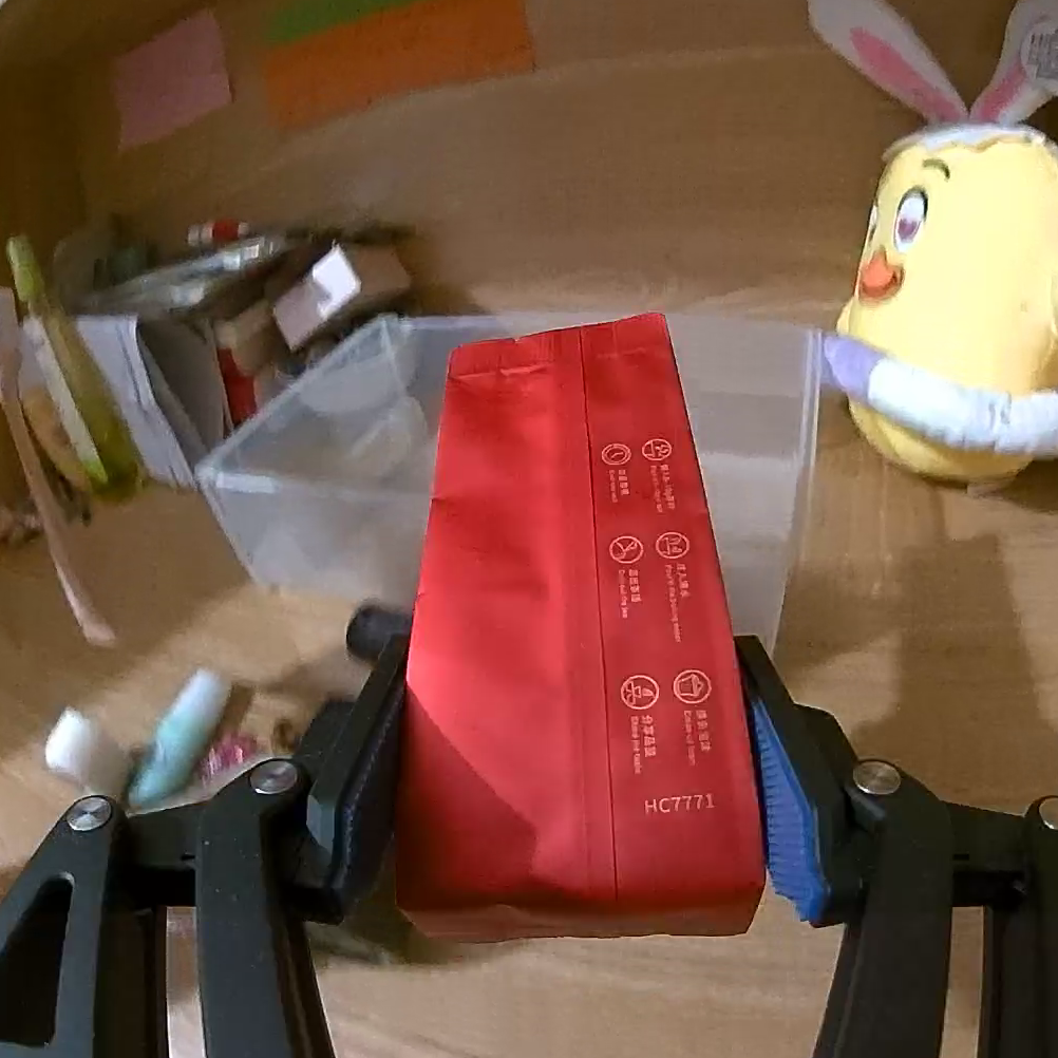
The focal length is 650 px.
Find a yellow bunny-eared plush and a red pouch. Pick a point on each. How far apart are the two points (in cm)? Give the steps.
Yellow bunny-eared plush: pixel (982, 268), depth ≈ 21.5 cm
Red pouch: pixel (578, 783), depth ≈ 8.6 cm
Offset across the image ≈ 21.3 cm
Depth offset = 21.5 - 8.6 = 12.9 cm
Total distance = √(offset across the image² + depth offset²) = √(21.3² + 12.9²) = 24.9 cm
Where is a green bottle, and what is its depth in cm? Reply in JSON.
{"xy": [102, 445], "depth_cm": 39.7}
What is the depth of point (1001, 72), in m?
0.221
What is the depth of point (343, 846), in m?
0.068
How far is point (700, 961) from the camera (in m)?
0.150
